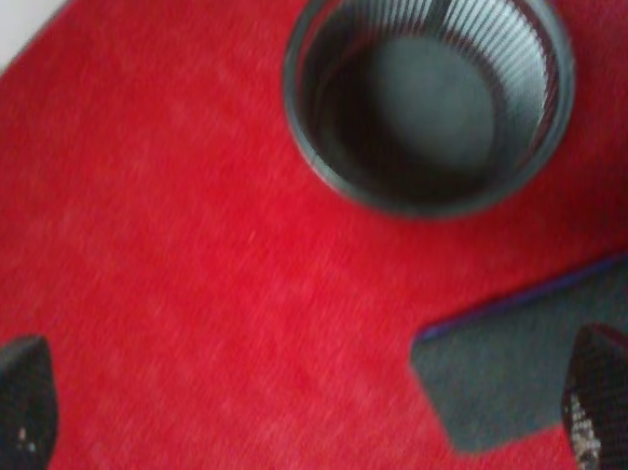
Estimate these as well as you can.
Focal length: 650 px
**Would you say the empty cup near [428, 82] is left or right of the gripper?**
Right, that's it.

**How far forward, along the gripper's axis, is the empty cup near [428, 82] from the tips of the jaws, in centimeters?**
Close to 17.3 cm.

